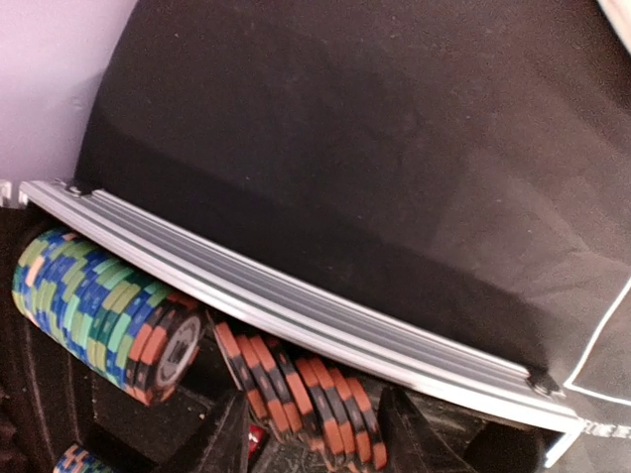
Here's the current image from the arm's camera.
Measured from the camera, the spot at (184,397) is 13 cm away.
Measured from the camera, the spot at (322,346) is 8 cm away.
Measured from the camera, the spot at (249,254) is 11 cm away.
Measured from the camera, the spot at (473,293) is 10 cm away.
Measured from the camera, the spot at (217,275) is 9 cm away.
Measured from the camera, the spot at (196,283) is 8 cm away.
